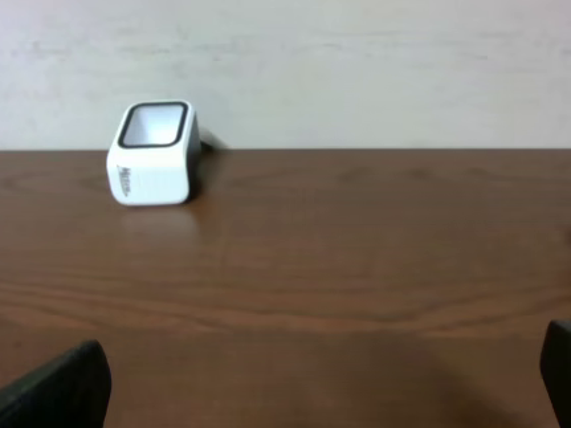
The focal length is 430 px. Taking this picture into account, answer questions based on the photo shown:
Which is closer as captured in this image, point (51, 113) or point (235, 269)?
point (235, 269)

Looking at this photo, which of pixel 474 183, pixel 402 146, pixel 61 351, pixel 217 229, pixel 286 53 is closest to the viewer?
pixel 61 351

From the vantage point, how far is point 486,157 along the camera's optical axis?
562 mm

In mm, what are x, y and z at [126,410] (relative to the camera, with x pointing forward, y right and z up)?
(277, -100, -124)

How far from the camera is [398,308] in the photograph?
0.337 meters

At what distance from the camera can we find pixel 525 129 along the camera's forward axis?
1.839 ft

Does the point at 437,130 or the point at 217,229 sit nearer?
the point at 217,229

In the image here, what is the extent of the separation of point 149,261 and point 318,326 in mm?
178

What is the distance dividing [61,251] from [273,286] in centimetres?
21.8

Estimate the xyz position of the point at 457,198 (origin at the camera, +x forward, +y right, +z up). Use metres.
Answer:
(0.475, 0.196, 0.018)

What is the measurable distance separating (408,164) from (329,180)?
11.4 centimetres

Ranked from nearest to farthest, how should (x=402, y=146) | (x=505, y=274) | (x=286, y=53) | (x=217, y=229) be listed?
(x=505, y=274), (x=217, y=229), (x=286, y=53), (x=402, y=146)

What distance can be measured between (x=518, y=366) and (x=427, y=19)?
40.6 cm

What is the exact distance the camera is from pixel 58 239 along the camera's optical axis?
17.73 inches

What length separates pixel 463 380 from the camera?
275 millimetres

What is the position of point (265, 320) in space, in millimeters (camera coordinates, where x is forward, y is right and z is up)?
(337, -15, -82)

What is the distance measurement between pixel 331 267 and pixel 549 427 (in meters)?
0.199

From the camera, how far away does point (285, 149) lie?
2.023 ft

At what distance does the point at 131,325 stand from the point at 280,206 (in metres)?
0.205

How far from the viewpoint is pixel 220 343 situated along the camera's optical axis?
31.9 centimetres

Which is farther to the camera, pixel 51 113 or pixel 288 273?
pixel 51 113

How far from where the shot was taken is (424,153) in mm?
581

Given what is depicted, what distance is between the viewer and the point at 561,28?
493 mm
